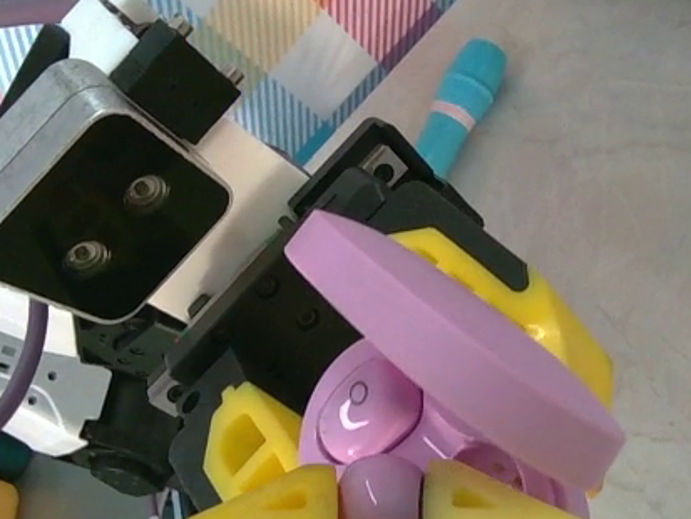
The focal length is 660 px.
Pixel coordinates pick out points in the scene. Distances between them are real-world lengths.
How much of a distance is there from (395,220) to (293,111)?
1.983ft

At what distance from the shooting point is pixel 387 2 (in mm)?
687

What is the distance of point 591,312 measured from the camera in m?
0.38

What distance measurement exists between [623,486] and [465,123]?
292 mm

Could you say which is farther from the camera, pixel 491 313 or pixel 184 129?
pixel 184 129

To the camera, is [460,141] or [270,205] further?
[460,141]

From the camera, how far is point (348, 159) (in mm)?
172

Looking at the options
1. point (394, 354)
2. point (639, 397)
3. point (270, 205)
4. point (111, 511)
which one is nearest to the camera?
point (394, 354)

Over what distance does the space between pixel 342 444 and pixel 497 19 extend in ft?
1.79

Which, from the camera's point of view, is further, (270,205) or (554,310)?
(270,205)

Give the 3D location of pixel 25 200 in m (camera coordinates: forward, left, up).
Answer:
(0.116, 0.056, 0.010)

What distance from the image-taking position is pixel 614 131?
43.1 cm

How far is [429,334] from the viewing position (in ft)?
0.26

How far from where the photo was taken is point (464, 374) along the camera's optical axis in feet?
0.25

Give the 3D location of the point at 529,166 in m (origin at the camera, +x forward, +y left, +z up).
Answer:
(0.471, -0.134, 0.067)

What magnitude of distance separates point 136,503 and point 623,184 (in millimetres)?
512

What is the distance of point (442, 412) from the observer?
4.22 inches

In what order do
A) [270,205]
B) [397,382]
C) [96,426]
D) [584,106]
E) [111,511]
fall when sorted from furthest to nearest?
1. [111,511]
2. [584,106]
3. [96,426]
4. [270,205]
5. [397,382]

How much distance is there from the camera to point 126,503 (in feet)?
2.09

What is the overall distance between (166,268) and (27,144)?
0.04 meters

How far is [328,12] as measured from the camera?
67.5 cm

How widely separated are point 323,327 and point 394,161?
47 millimetres

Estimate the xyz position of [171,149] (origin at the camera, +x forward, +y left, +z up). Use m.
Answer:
(0.129, 0.034, 0.021)
